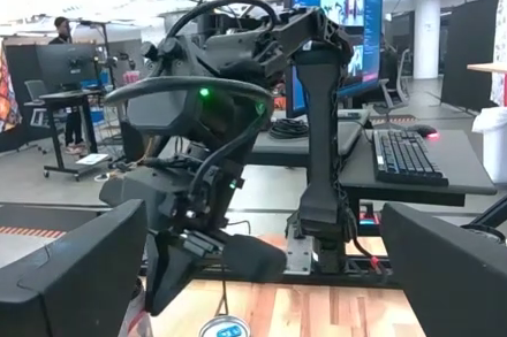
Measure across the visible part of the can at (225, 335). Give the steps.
Actual size ≈ 5.0 cm
Endpoints: (198, 335), (249, 335)
Size in the image = 249 - 198 = 51 px
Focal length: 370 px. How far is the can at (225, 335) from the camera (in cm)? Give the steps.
Distance from the camera = focal length * actual size / size in the image = 370 * 5.0 / 51 = 36.3 cm
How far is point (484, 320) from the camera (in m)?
0.069
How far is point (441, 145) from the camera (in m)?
1.125
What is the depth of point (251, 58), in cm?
32.7
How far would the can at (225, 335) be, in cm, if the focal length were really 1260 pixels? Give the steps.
Distance from the camera = focal length * actual size / size in the image = 1260 * 5.0 / 51 = 123.5 cm
